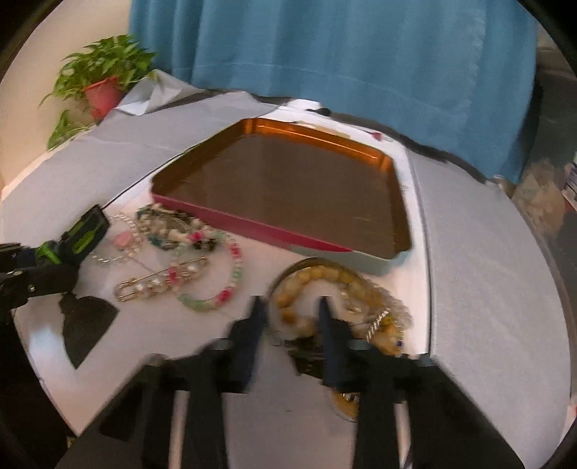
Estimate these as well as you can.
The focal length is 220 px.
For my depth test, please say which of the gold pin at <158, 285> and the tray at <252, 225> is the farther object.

tray

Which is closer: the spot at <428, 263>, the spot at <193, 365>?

spot at <193, 365>

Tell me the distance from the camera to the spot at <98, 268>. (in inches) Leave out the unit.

5

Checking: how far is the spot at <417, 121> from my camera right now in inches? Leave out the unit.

14

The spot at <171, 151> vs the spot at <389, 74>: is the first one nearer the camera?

yes

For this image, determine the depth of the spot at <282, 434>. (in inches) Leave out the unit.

3

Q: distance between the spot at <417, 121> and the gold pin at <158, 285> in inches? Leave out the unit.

20

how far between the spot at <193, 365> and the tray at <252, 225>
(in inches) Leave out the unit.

4

